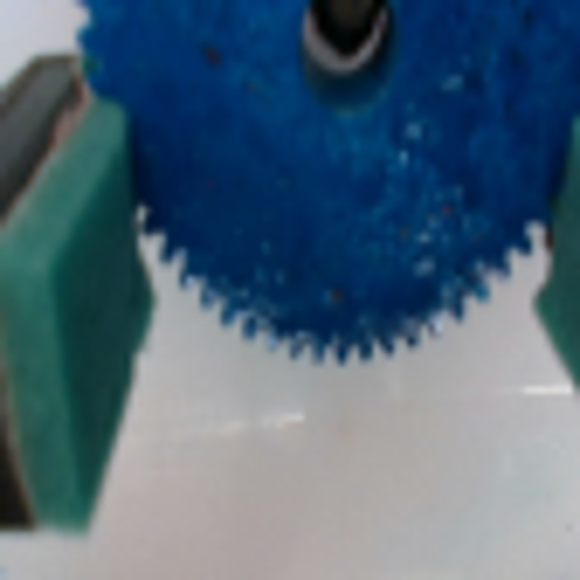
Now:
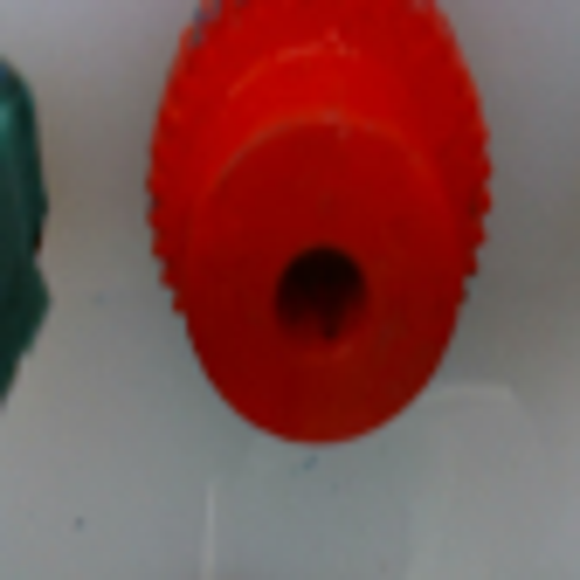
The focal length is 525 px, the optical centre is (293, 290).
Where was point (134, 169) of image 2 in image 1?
out of view
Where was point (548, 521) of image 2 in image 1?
out of view
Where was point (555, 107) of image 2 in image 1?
out of view
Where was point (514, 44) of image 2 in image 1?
out of view
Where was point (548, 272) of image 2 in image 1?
out of view
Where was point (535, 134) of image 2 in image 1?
out of view
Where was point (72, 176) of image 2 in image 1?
out of view
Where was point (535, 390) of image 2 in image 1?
out of view
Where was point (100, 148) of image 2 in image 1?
out of view
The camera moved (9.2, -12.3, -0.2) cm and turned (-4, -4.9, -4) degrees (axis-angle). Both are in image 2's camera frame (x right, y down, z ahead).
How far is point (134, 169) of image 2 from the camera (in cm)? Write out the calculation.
Same point in image 1: out of view, so can't triangulate
Depth ≈ 21.8 cm
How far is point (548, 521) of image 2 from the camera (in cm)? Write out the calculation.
Same point in image 1: out of view, so can't triangulate
Depth ≈ 28.1 cm
